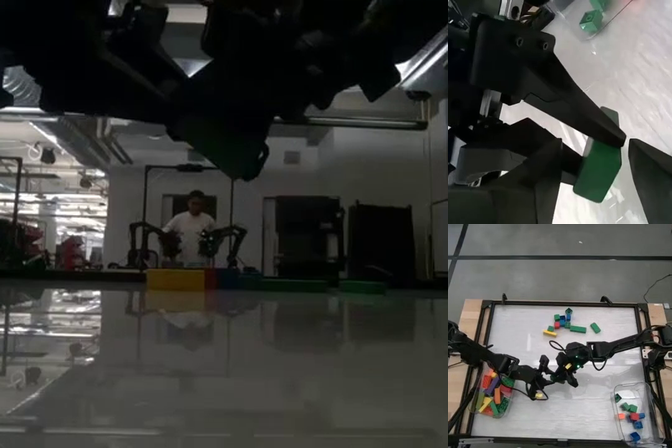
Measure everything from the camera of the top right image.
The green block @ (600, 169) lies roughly 0.8 in from the fingertips.
